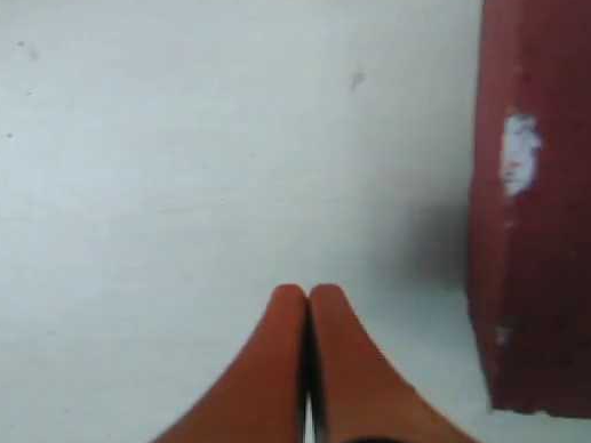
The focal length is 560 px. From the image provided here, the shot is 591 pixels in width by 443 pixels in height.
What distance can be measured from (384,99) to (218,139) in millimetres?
52

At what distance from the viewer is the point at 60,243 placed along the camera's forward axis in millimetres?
172

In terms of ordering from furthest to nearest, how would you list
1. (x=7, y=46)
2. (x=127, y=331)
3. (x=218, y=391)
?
(x=127, y=331)
(x=7, y=46)
(x=218, y=391)

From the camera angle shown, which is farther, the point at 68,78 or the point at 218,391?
the point at 68,78

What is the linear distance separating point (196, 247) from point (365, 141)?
6.2 centimetres

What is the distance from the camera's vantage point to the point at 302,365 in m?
0.092

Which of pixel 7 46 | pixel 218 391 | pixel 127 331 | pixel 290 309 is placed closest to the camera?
pixel 218 391

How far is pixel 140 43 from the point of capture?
162 millimetres

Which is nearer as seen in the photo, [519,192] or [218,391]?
[218,391]

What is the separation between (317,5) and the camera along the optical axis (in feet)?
0.536

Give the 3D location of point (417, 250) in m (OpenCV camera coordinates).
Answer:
(0.039, 0.009, 0.181)

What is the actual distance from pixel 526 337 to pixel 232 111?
0.100 meters

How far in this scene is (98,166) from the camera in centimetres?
16.8

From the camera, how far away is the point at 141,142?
167 mm

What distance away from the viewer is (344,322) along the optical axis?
0.325 feet

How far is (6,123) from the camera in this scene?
0.163 metres

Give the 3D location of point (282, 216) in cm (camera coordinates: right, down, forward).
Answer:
(-0.4, -0.2, 17.5)

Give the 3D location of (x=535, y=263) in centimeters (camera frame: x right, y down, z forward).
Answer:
(5.2, 0.9, 12.3)

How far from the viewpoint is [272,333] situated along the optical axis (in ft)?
0.312

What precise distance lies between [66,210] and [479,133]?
0.124 meters

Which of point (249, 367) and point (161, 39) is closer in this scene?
point (249, 367)

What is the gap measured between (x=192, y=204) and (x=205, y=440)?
11.1 cm

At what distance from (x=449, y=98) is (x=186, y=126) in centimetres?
8.1
